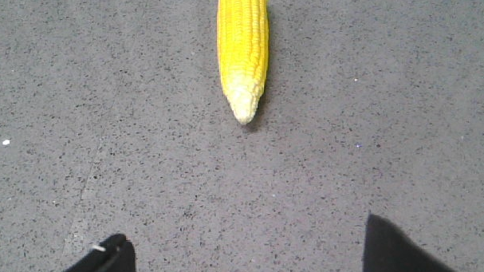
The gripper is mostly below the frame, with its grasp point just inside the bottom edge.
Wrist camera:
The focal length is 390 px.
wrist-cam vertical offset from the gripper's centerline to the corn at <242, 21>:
0.056m up
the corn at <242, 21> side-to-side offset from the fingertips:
0.007m to the left
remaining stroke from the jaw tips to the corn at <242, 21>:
0.284m
